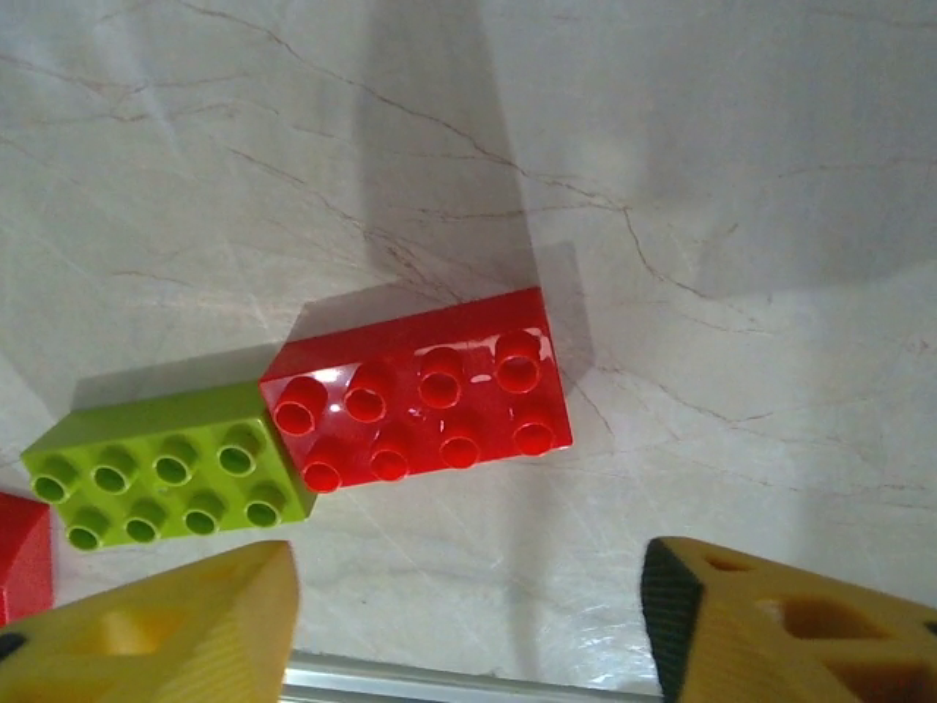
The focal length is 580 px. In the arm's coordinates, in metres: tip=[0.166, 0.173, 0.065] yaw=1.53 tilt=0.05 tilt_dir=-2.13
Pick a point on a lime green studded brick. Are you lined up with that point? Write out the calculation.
Lime green studded brick: at (169, 475)
Spot straight below the gripper: (475, 452)
Offset right in the image ~ -0.071 m
Offset up in the image ~ -0.009 m
Image right, in the arm's axes = (cos(yaw), sin(yaw)) = (cos(1.53), sin(1.53)) = (0.041, 0.999)
Image up, in the arm's axes = (-sin(yaw), cos(yaw)) = (-0.999, 0.041)
Move = offset right * image right + offset up * image up = -0.071 * (0.041, 0.999) + (-0.009) * (-0.999, 0.041) = (0.006, -0.071) m
Goal = tip + move = (0.166, 0.173) + (0.006, -0.071) = (0.172, 0.102) m
Length of the move = sqrt(0.006**2 + (-0.071)**2) = 0.071 m
Lined up (within 0.02 m)? 0.071 >= 0.02, so no
